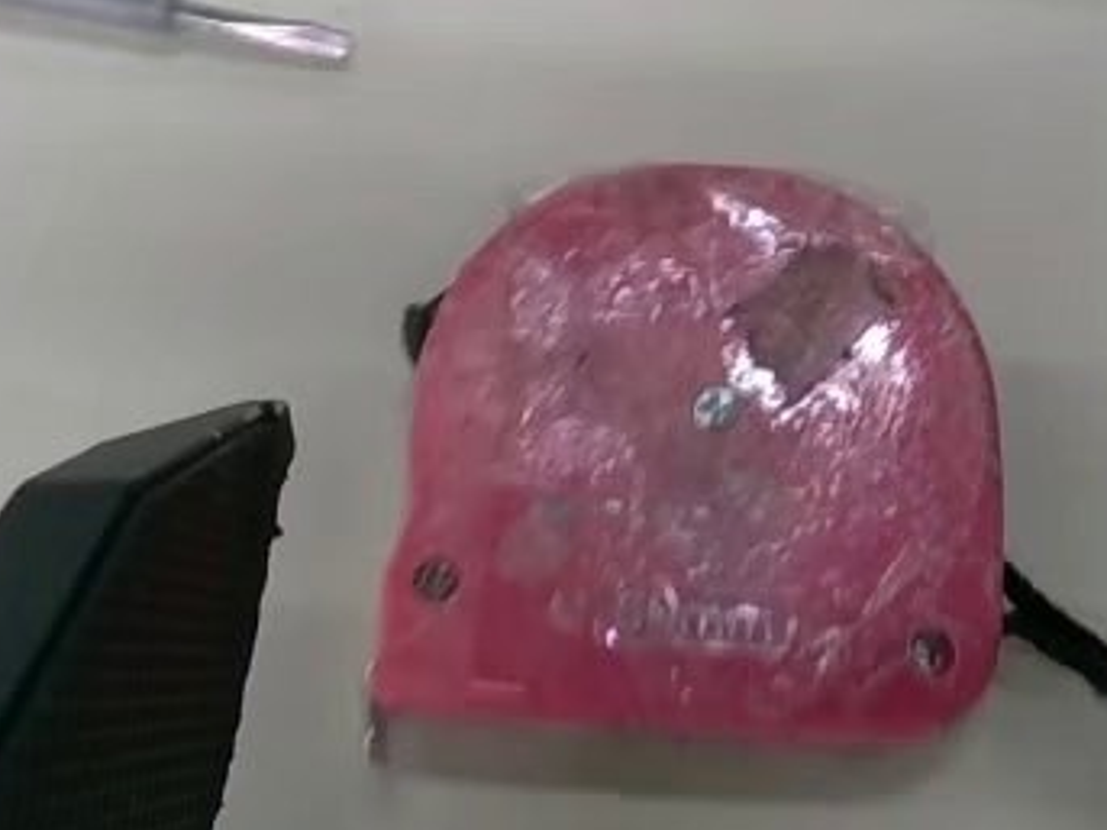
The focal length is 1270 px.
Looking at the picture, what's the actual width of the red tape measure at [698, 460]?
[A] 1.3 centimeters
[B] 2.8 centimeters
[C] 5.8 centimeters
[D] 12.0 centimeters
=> C
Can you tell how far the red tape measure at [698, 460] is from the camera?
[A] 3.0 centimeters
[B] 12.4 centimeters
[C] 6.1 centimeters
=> B
